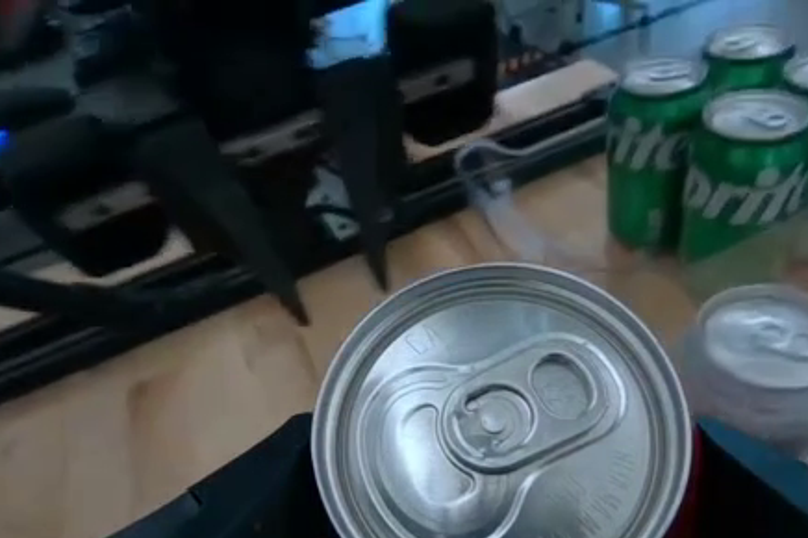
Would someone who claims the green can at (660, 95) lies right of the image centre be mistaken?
no

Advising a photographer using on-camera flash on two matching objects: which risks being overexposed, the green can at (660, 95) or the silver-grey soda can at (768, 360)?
the silver-grey soda can

